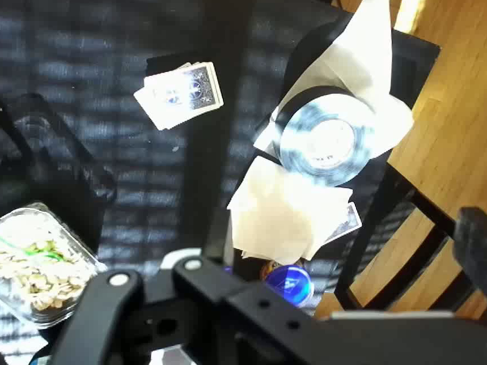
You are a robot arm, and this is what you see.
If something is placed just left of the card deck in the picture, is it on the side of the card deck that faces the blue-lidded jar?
no
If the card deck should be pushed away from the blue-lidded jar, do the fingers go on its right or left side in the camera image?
right
